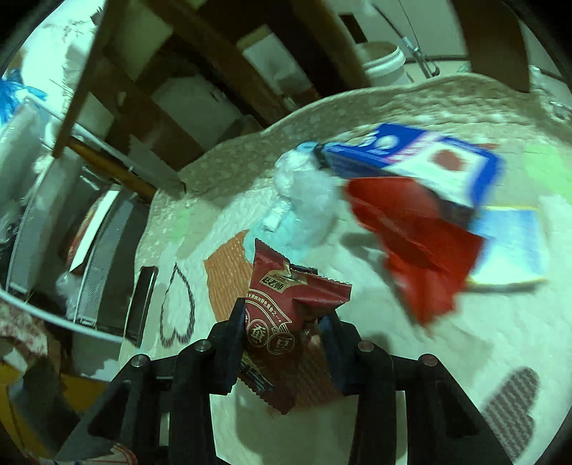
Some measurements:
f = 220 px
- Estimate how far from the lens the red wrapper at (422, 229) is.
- 9.3 cm
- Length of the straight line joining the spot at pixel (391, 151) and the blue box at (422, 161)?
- 2.4 cm
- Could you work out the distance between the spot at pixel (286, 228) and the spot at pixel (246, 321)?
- 12.6 cm
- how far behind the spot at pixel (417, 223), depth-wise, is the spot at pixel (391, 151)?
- 2.3 cm
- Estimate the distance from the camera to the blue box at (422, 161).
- 9.9 cm
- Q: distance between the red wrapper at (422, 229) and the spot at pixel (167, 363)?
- 13.1 cm
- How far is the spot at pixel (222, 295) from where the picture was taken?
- 22.9 cm
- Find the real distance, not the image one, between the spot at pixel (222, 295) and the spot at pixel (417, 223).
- 19.8 cm
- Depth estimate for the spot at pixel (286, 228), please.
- 21.2 cm
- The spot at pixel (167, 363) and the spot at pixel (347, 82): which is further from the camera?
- the spot at pixel (347, 82)
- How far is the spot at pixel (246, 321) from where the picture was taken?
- 9.9 cm
